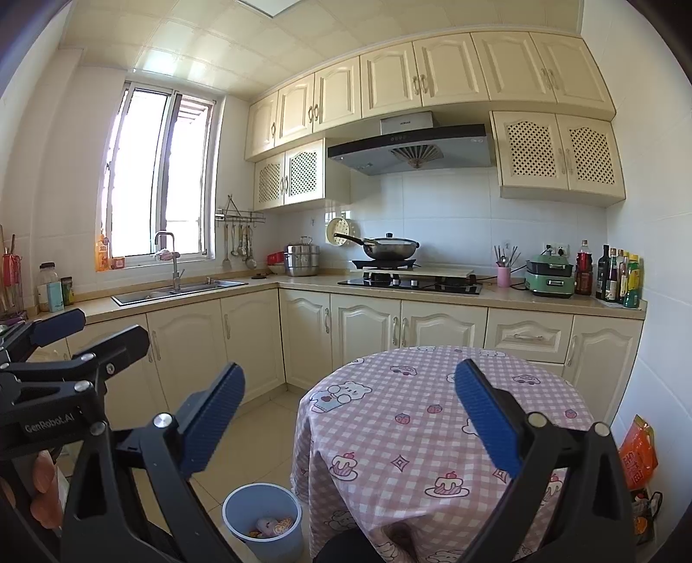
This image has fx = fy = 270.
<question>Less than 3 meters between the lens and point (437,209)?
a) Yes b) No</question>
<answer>a</answer>
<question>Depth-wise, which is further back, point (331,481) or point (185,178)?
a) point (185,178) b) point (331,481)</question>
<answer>a</answer>
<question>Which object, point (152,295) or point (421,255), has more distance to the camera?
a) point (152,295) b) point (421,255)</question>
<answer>b</answer>
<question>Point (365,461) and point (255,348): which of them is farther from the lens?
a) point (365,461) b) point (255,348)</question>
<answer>b</answer>
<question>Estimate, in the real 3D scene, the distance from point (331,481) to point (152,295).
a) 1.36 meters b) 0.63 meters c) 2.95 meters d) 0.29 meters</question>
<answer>a</answer>
